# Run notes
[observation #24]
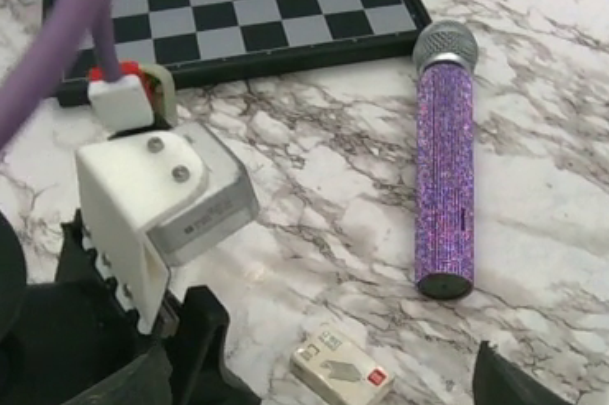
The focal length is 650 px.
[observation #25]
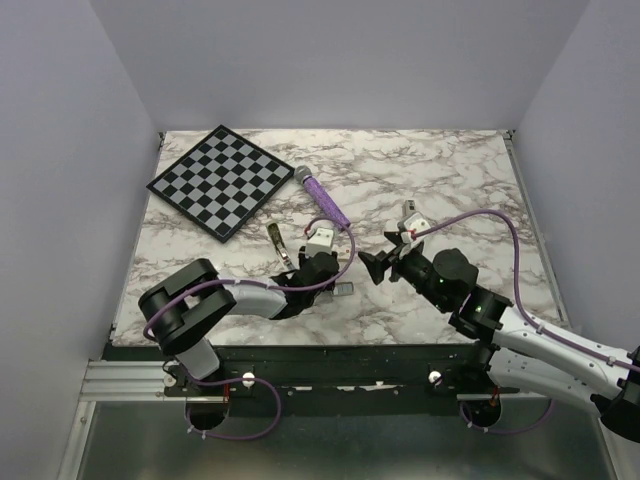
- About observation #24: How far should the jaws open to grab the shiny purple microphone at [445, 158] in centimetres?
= 3.9
